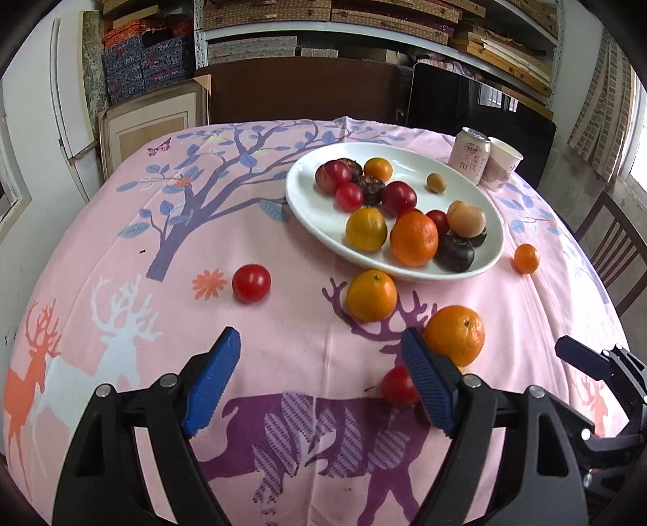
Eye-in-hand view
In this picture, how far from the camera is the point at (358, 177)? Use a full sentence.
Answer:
Relative to the camera, the point at (358, 177) sits at a depth of 27.5 cm.
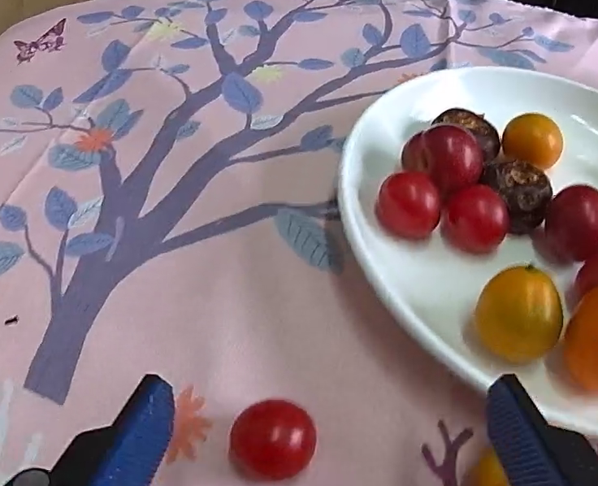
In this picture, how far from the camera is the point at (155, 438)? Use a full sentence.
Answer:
Relative to the camera, the point at (155, 438) sits at a depth of 10.3 cm.
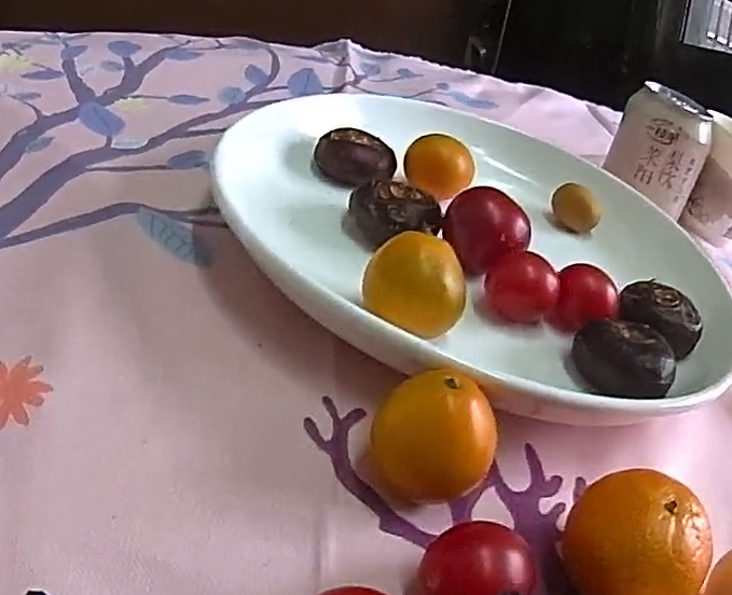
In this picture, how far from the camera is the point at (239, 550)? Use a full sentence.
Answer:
Relative to the camera, the point at (239, 550) sits at a depth of 16.5 cm.
